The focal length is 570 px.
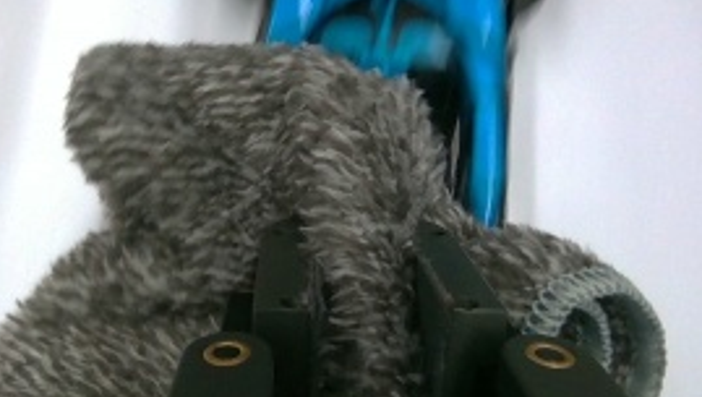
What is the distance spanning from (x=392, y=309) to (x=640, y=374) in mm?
45

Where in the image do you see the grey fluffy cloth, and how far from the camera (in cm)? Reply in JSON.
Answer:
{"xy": [272, 197], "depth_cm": 10.2}

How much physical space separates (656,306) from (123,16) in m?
0.179

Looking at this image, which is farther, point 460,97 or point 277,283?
point 460,97

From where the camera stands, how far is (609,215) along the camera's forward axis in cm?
16.3

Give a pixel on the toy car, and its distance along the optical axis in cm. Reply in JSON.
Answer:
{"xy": [390, 1], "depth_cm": 15.3}

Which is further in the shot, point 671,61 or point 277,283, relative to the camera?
point 671,61

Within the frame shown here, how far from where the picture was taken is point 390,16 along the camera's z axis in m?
0.152

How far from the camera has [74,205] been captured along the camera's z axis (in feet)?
0.534

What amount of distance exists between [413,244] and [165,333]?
0.160ft

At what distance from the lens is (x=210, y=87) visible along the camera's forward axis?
0.107m

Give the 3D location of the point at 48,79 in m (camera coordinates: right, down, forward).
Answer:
(-0.097, -0.038, 0.174)

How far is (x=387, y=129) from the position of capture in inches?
3.99

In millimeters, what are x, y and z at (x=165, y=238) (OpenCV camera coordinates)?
(-37, 8, 108)

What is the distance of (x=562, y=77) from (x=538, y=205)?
0.040 m

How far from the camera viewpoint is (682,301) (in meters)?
0.156

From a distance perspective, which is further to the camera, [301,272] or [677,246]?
[677,246]

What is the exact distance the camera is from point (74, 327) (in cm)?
10.5

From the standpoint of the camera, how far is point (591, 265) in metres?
0.094
